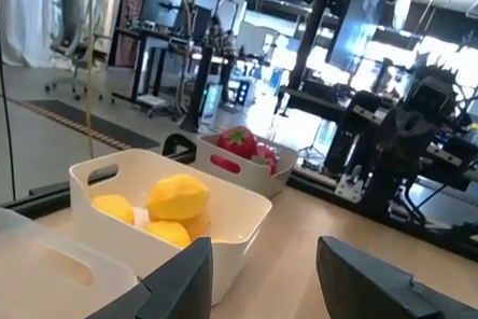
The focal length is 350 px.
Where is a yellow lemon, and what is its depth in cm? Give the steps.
Location: (112, 205)
Opposite edges: (95, 197), (134, 214)
Apparent span = √((134 - 95)² + (214 - 197)²) = 43 px
True span ≈ 4.8 cm
Depth = focal length · true span / apparent span = 350 · 4.8 / 43 = 39.1 cm
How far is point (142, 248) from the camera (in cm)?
33.3
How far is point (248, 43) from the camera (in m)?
3.997
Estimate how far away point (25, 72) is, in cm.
443.6
